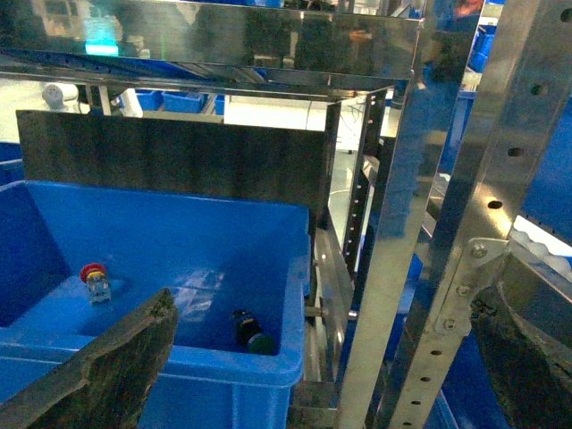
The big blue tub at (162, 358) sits 45 millimetres from the gripper's fingertips.
